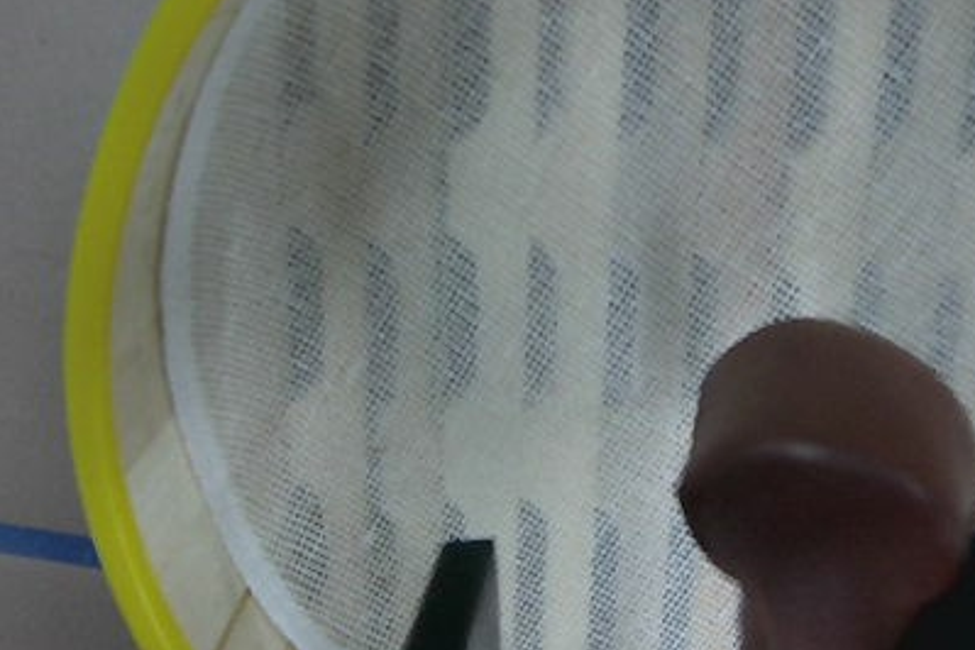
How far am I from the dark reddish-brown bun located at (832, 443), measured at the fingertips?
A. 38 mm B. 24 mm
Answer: A
